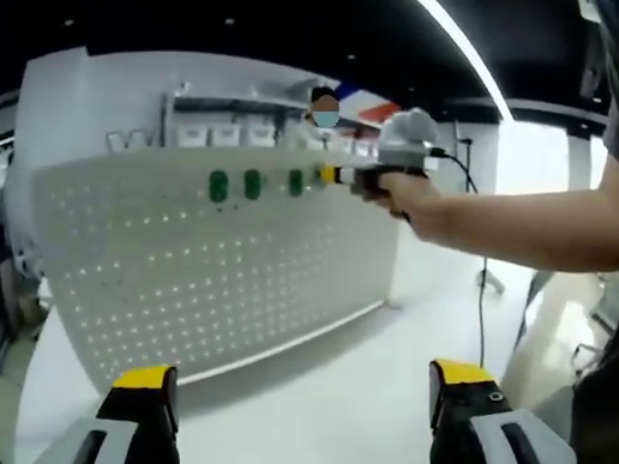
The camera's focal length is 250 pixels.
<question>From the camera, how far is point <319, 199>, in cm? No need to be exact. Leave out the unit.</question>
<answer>45</answer>
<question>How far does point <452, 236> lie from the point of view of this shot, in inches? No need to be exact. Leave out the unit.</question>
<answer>10</answer>
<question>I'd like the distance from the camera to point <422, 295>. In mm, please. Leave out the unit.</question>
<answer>692</answer>
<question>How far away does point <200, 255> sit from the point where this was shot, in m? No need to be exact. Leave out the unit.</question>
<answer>0.34</answer>
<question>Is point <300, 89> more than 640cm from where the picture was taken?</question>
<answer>No.</answer>
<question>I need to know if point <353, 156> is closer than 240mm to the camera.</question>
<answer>No.</answer>
